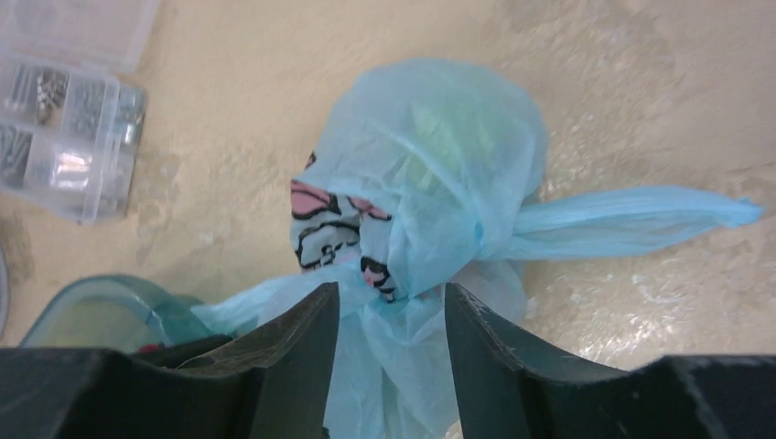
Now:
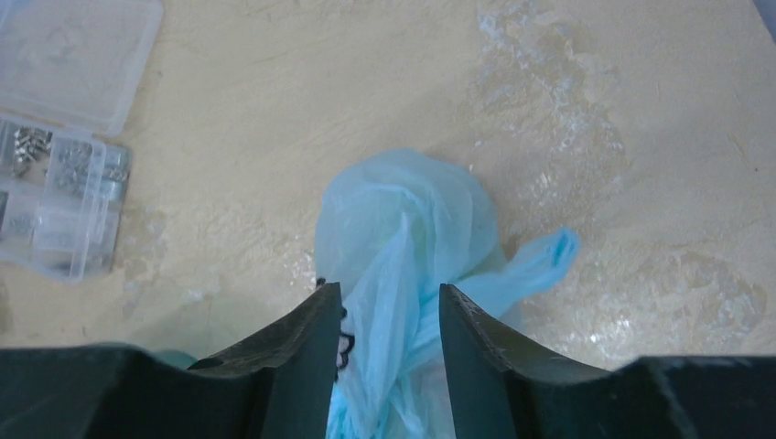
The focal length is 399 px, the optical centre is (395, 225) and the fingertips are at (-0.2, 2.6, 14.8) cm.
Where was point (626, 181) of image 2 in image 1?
[675, 98]
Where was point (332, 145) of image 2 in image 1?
[348, 75]
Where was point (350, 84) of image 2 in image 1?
[368, 9]
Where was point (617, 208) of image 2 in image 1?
[663, 130]
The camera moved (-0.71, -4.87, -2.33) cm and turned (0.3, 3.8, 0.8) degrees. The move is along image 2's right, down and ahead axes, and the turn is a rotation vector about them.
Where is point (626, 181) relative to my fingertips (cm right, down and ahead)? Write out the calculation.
In image 1: (675, 98)
Lens distortion: small
With the camera's turn undone = (675, 98) rotated by (-0.3, -3.8, -0.8) degrees = (635, 102)
Shift in y = 102 - 181 = -79 px
Pixels from centre = 102 - 225 = -123 px
Depth = (focal length * move down - pixels from centre * move ahead) / shift = (399 * (-4.87) - (-123) * (-2.33)) / (-79) = (-1943.13 - 286.59) / (-79) = -2229.72 / (-79) = 28.2 cm
Right of the camera ≈ 16.5 cm
Down from the camera ≈ -3.1 cm
From the fingertips = (right, down, depth) - fingertips = (16.5, -3.1, 28.2) - (-0.2, 2.6, 14.8) = (16.7, -5.7, 13.4) cm
Between the fingers? no
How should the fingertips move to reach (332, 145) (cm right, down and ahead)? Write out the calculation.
In image 1: (348, 75)
Lens distortion: small
With the camera's turn undone = (348, 75) rotated by (-0.3, -3.8, -0.8) degrees = (319, 77)
Shift in y = 77 - 145 = -68 px
Pixels from centre = 77 - 225 = -148 px
Depth = (focal length * move down - pixels from centre * move ahead) / shift = (399 * (-4.87) - (-148) * (-2.33)) / (-68) = (-1943.13 - 344.84) / (-68) = -2287.97 / (-68) = 33.6 cm
Right of the camera = (x - centre x) * depth / focal length = (332 - 395) * 33.6 / 399 = -5.3 cm
Down from the camera = (y - centre y) * depth / focal length = (145 - 225) * 33.6 / 399 = -6.7 cm
From the fingertips = (right, down, depth) - fingertips = (-5.3, -6.7, 33.6) - (-0.2, 2.6, 14.8) = (-5.1, -9.3, 18.8) cm
Between the fingers? no
